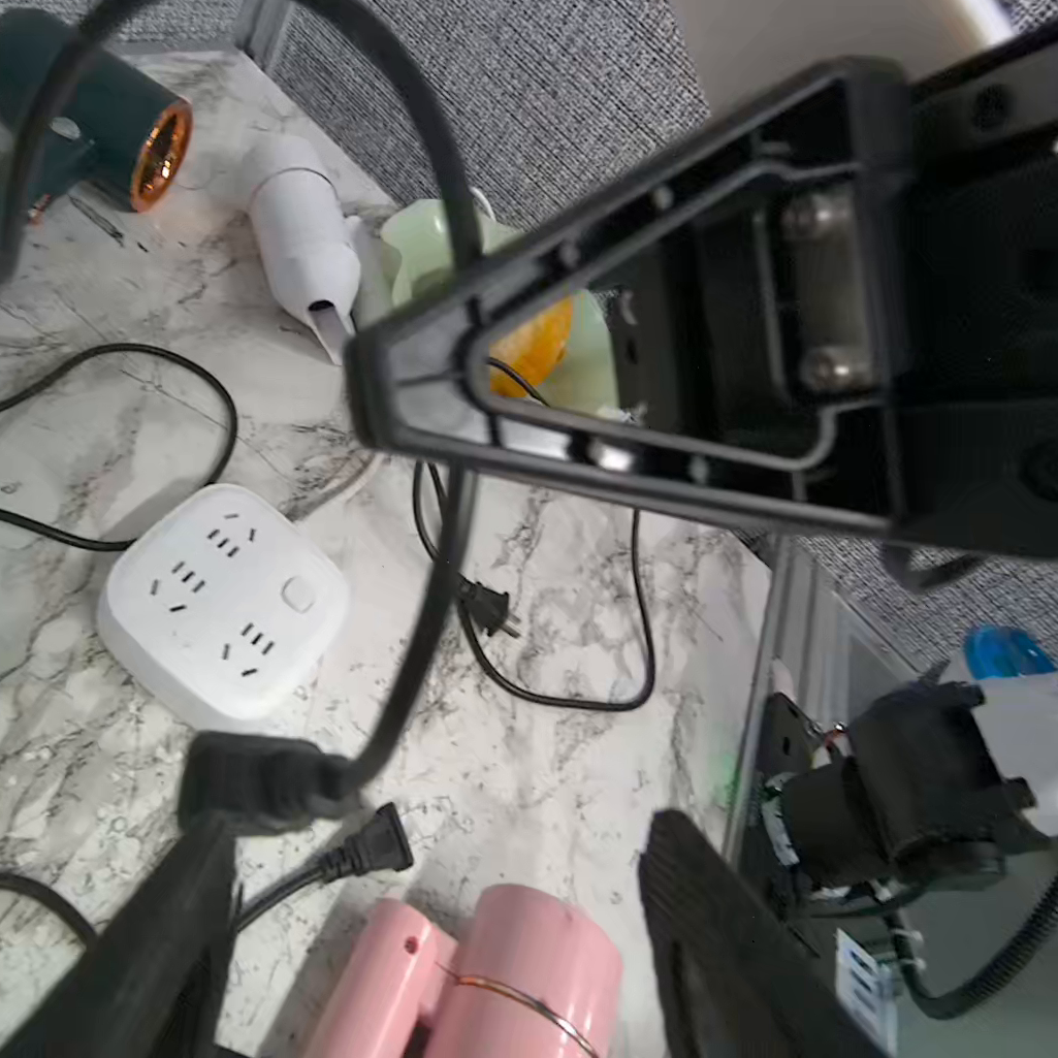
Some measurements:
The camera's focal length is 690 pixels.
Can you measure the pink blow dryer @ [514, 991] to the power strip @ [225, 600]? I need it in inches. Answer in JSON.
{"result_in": 7.3}
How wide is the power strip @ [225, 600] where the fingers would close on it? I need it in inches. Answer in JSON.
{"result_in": 3.7}
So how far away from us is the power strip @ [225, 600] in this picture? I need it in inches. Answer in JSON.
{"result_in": 12.5}
